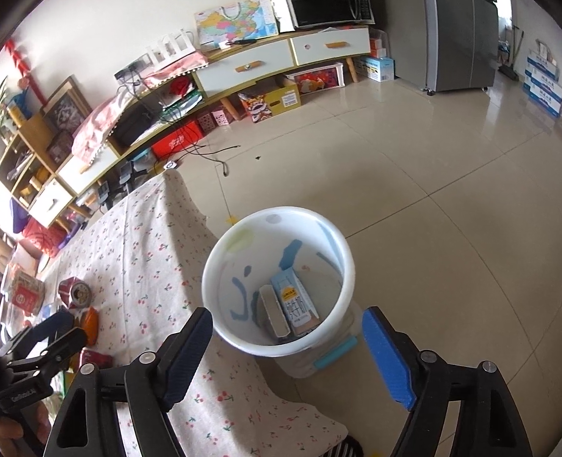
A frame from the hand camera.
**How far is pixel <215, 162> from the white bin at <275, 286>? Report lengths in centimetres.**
approx 76.0cm

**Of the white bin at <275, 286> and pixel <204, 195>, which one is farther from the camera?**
Pixel <204, 195> is further away.

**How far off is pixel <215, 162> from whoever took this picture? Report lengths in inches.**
Around 39.0in.

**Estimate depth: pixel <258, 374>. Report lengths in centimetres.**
About 32.9cm.

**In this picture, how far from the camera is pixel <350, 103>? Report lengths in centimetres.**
Close to 104.1cm.

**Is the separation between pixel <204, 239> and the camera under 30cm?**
no

